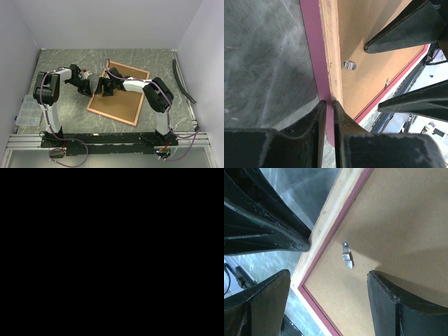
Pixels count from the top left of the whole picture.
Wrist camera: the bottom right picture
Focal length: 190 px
* **required lateral move for the backing board @ 431,211:** right
* **required lateral move for the small metal turn clip @ 347,255:** right
* **axial distance tip to the small metal turn clip @ 347,255:** 1.9 cm
